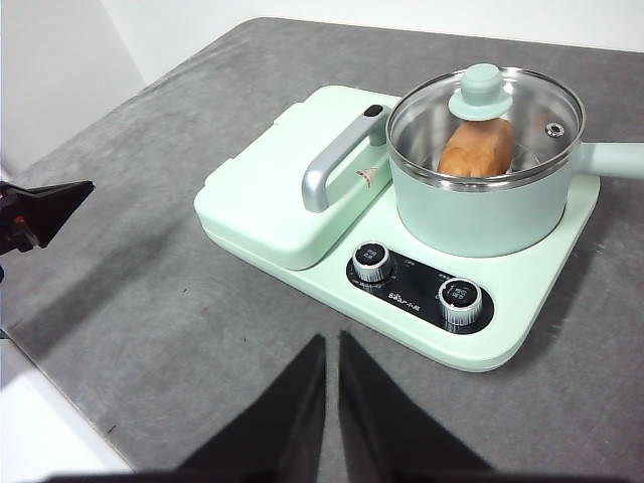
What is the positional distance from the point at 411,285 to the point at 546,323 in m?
0.13

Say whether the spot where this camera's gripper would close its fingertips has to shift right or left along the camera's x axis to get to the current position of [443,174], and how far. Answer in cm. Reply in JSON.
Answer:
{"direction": "right", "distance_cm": 8.5}

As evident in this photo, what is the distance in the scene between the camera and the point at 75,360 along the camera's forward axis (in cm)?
48.4

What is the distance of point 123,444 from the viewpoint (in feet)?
1.34

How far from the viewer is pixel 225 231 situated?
18.27 inches

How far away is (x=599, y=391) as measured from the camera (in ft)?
1.17

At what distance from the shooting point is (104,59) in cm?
141.0

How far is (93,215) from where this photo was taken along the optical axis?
0.65 metres

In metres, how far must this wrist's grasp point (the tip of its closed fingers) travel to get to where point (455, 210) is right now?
0.27

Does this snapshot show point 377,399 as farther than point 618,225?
No

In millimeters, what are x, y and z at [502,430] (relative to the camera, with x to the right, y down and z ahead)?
(133, 147, 352)

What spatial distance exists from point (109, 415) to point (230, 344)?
0.420 feet

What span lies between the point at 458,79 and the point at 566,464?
1.052 feet

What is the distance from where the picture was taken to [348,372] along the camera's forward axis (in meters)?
0.10

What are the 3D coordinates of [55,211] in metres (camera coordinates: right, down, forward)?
(-0.270, -0.028, 0.449)

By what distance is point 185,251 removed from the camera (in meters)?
0.56

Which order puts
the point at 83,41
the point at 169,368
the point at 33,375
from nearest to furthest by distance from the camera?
1. the point at 169,368
2. the point at 33,375
3. the point at 83,41

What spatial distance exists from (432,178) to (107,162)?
59.5 cm

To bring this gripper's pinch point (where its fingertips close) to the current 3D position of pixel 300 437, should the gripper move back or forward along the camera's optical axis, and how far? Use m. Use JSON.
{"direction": "back", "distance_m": 0.044}

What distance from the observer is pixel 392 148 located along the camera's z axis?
1.244ft

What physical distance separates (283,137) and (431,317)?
10.99 inches

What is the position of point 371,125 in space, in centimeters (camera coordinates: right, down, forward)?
(4.1, -11.2, 44.2)

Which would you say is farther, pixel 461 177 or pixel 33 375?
pixel 33 375

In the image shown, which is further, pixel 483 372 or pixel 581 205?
pixel 581 205

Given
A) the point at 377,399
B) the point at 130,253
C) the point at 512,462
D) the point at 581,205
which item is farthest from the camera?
the point at 130,253

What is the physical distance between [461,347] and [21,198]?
0.41 m

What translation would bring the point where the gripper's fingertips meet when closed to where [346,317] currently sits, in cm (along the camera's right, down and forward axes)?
(1.6, 4.7, 32.5)
